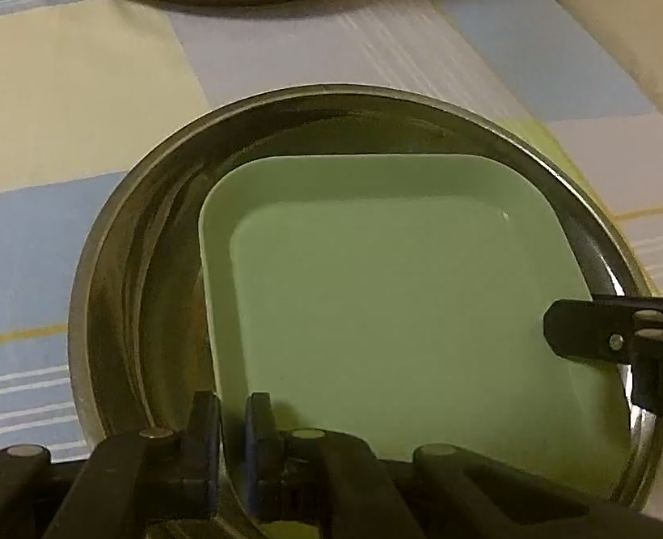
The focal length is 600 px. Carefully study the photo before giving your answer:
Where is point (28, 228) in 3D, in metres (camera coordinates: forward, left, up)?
(0.226, 0.124, 0.017)

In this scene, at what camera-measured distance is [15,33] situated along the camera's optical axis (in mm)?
292

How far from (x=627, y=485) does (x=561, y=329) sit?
2.37 inches

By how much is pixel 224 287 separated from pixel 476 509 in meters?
0.130

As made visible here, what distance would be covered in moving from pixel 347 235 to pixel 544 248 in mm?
78

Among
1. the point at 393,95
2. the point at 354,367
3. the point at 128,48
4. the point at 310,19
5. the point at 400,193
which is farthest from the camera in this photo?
the point at 310,19

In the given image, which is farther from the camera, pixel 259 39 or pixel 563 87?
pixel 563 87

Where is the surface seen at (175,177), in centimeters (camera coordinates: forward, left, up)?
(21.5, 5.7, 3.4)

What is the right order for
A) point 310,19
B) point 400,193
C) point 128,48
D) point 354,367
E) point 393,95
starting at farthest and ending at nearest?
point 310,19 > point 128,48 > point 393,95 > point 400,193 > point 354,367

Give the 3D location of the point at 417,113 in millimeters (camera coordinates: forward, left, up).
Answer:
(253, -38, 66)

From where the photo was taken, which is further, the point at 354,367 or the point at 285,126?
the point at 285,126

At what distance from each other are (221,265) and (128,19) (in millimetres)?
199

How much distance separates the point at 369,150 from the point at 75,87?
0.152 metres

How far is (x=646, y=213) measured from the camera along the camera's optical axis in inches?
11.96

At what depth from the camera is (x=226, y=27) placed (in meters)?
0.321

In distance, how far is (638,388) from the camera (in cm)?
14.8

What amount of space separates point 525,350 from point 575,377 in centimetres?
2.2

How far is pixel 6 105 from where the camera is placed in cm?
26.1

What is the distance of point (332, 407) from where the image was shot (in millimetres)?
180

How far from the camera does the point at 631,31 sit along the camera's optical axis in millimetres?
379

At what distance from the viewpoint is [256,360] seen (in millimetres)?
183

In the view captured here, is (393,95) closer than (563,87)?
Yes

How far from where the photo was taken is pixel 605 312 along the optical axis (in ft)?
0.612
